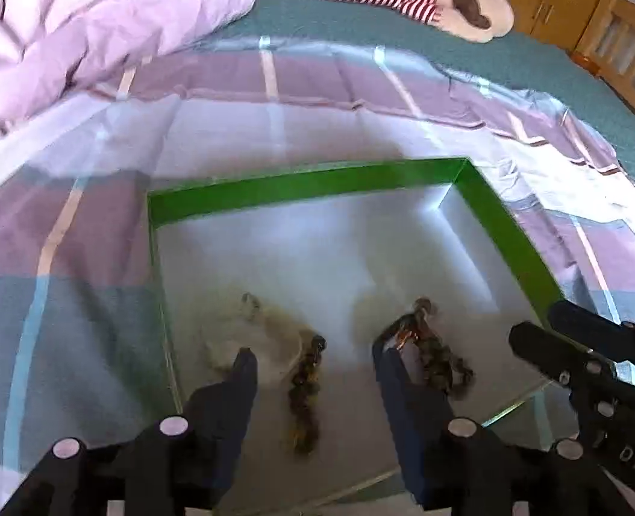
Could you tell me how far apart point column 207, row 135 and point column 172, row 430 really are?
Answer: 35.2 cm
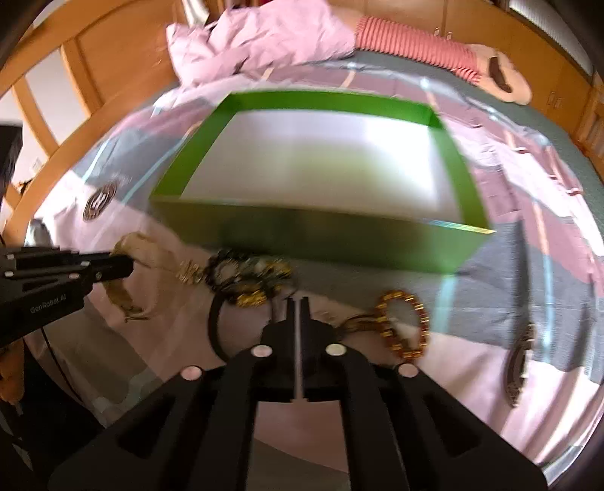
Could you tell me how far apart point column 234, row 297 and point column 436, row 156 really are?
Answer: 26.9 cm
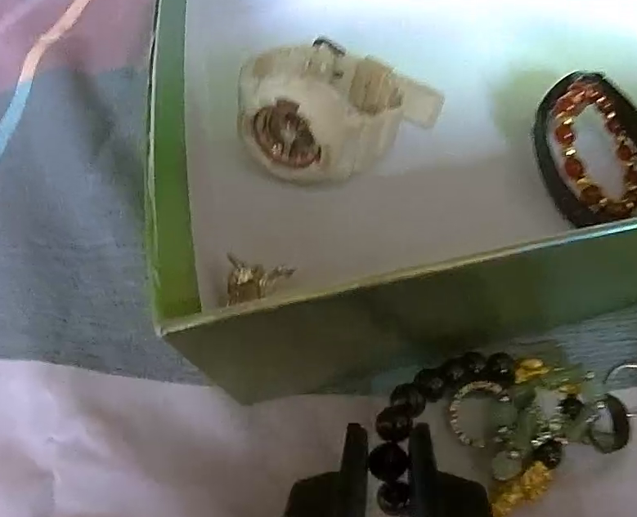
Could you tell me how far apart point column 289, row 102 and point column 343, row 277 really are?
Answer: 6.2 cm
